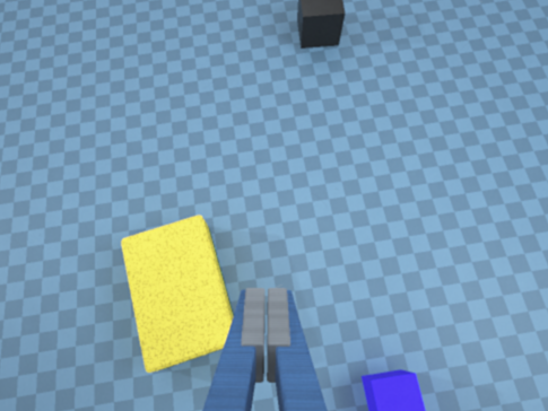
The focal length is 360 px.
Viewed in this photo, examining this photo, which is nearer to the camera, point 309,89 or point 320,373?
point 320,373

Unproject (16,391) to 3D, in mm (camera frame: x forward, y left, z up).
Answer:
(247, 178, -128)

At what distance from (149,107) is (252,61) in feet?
0.340

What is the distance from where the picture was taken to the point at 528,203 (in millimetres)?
288

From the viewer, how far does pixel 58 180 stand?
302 mm

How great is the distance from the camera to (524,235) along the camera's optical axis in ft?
0.918

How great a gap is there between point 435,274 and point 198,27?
1.013 ft

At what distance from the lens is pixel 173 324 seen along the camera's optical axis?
0.233 m

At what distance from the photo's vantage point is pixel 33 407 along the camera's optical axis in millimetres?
243

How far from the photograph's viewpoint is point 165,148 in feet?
1.019

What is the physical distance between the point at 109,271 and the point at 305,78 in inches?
9.22

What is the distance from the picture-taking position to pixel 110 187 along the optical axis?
29.9 cm

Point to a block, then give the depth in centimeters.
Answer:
[394,400], 21.7 centimeters

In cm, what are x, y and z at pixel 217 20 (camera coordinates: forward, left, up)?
(35.9, 5.6, 18.1)

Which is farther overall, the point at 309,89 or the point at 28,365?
the point at 309,89

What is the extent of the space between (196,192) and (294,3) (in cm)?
21.8

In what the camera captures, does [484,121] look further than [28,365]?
Yes

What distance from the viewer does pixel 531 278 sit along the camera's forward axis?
0.881 ft

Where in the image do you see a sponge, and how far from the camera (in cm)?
(176, 293), 23.9 cm
